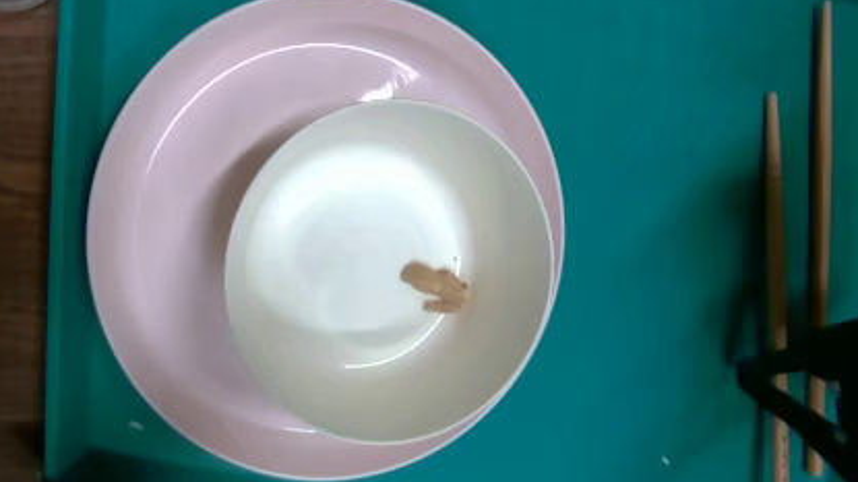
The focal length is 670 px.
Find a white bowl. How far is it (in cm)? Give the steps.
Location: (393, 187)
Edge pixels: (389, 102), (389, 441)
Span in pixels = 441 − 102 = 339 px
Physical span ≈ 12.4 cm
Depth = focal length × physical span / span in pixels = 670 × 12.4 / 339 = 24.5 cm
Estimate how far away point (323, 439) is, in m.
0.280
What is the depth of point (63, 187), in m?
0.235
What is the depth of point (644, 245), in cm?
31.5
